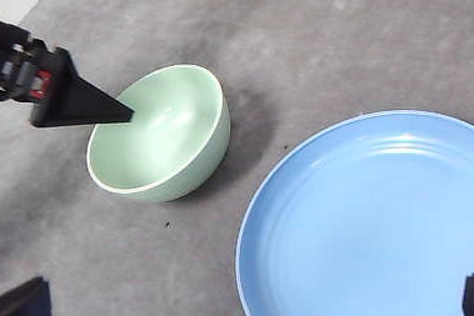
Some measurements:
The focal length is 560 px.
What's the z-distance of the blue plate at (389, 250) from the camera, in cm? Digits only.
Answer:
37.9
Is the blue plate at (389, 250) right of the gripper or left of it?
Answer:
right
